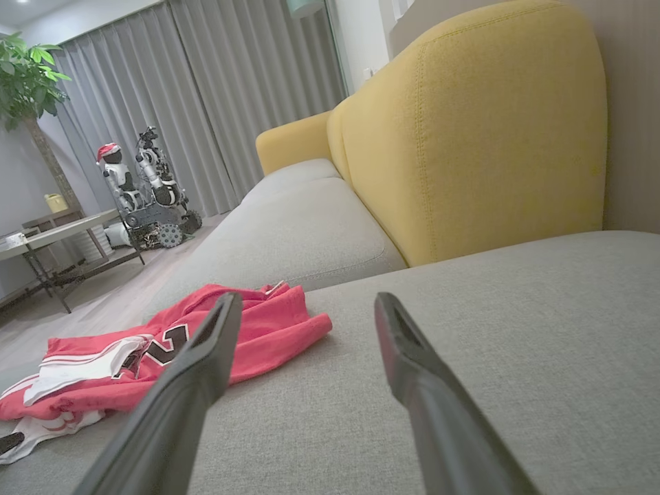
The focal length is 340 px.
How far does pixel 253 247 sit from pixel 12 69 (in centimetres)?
316.3

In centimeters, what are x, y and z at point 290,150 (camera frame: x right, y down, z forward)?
(-32.2, -77.4, 278.8)

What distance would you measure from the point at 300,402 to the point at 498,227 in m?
0.447

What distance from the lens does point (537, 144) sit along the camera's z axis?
0.525m

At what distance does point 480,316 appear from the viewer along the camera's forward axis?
318mm

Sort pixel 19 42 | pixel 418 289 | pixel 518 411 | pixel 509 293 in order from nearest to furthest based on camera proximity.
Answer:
pixel 518 411 → pixel 509 293 → pixel 418 289 → pixel 19 42

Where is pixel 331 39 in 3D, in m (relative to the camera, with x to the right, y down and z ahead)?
(0.010, -1.972, 3.374)

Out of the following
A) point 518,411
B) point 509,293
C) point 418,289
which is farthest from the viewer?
point 418,289

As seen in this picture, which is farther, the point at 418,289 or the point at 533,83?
the point at 533,83

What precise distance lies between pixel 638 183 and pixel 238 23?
368.7cm

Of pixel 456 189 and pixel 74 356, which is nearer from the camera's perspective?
pixel 74 356

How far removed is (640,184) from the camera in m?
0.520

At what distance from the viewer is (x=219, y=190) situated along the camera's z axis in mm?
3719

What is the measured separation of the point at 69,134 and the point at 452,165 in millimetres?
4285

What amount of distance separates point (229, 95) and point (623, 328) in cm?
377.8

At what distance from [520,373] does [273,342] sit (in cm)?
19.7

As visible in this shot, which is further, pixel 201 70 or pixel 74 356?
pixel 201 70

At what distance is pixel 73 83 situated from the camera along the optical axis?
332.4 cm

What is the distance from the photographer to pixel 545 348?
0.262 meters

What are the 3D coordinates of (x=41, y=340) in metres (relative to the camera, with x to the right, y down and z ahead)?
(-1.456, 0.465, 1.551)

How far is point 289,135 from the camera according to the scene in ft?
9.028

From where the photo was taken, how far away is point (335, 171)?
1887 millimetres

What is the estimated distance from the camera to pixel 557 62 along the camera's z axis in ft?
1.638
